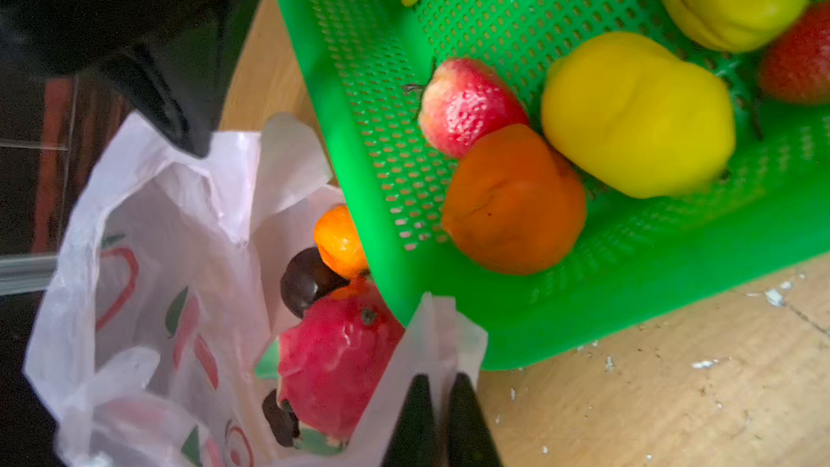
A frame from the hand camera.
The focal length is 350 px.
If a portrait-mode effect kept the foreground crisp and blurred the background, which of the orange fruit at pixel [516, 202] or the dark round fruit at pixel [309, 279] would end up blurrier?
the dark round fruit
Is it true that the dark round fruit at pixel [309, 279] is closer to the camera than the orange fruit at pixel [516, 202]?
no
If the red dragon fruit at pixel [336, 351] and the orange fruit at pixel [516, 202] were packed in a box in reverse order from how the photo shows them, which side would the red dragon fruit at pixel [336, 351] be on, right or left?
right
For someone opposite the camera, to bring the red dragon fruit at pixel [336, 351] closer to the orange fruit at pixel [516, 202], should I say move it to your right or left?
left
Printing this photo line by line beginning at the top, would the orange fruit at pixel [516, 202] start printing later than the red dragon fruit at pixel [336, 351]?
no
